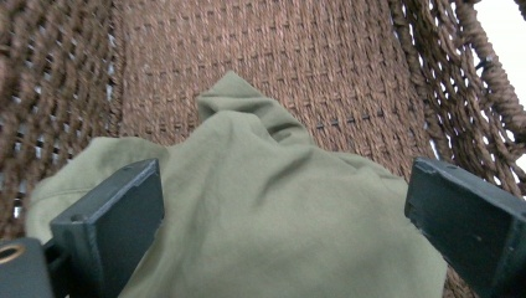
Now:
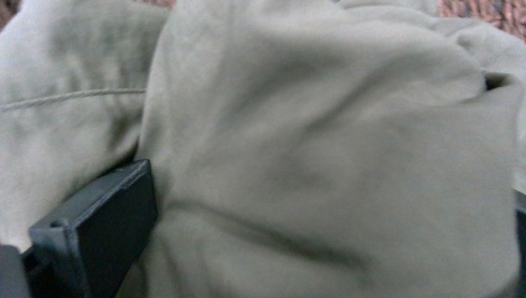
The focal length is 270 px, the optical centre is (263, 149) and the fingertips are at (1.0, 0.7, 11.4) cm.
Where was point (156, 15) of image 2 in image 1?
[158, 150]
